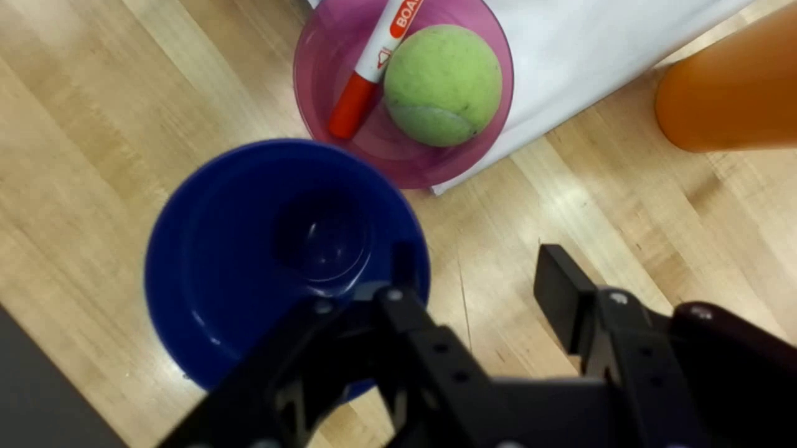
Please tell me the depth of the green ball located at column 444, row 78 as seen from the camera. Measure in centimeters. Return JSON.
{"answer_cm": 22.8}
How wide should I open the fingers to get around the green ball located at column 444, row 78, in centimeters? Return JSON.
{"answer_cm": 6.2}
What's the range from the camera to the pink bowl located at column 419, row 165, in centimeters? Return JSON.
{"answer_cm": 26.4}
